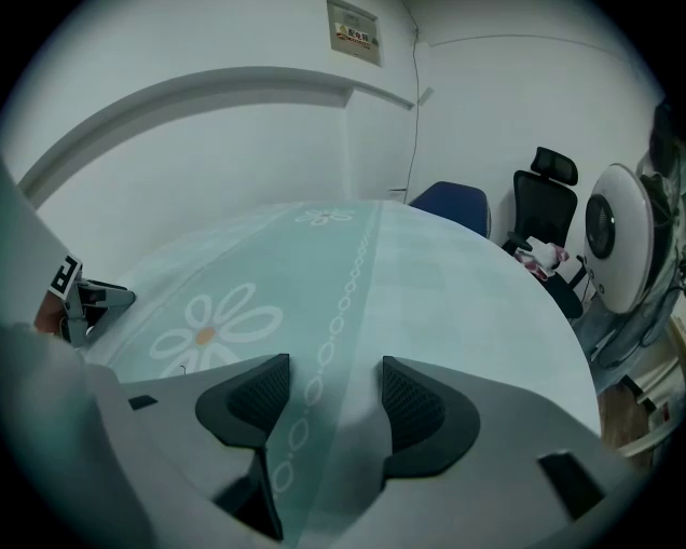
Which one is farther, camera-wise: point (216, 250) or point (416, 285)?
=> Point (216, 250).
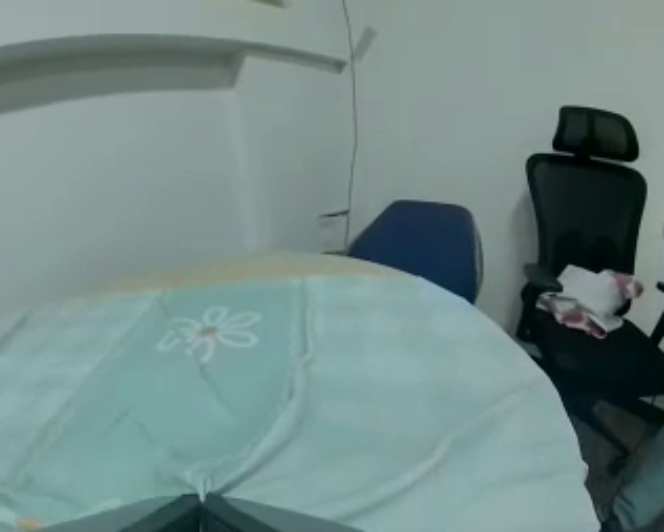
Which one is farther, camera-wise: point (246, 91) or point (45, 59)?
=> Point (246, 91).
